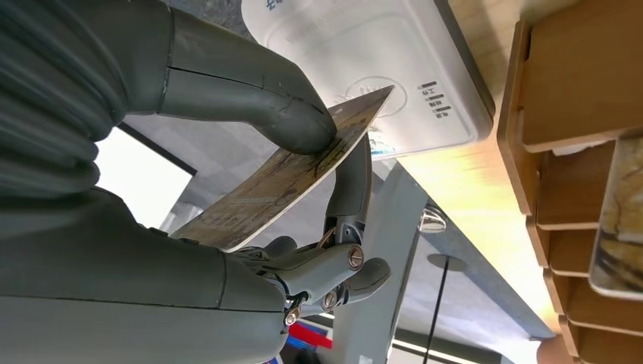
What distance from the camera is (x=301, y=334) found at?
1.578m

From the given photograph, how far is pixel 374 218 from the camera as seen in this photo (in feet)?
5.568

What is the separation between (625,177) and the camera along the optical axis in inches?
3.40
